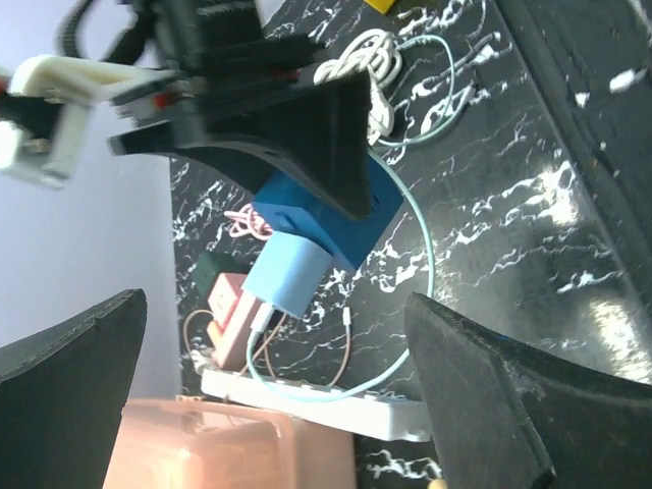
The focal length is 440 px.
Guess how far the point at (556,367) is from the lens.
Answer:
That's 8.9 cm.
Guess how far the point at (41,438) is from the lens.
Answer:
That's 8.0 cm.
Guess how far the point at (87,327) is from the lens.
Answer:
That's 10.1 cm.
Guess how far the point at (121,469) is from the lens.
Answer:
That's 44.4 cm.
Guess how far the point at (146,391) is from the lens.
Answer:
That's 75.7 cm.
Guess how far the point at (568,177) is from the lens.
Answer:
That's 38.8 cm.
